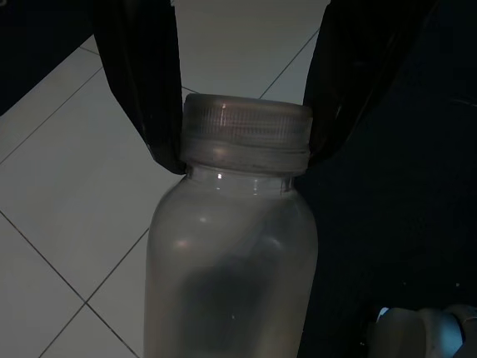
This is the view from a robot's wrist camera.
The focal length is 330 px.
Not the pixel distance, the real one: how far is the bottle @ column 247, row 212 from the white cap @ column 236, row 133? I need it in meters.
0.021 m.
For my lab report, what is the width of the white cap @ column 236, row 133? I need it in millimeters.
17 mm.
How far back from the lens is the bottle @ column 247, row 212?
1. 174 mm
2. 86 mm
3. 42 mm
2
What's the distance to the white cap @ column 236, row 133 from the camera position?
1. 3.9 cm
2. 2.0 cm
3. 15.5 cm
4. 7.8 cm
4
